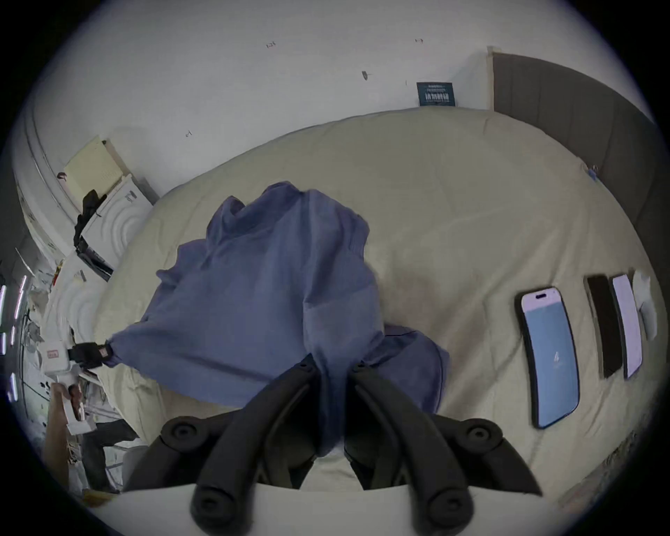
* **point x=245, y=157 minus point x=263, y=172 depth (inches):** 9.4
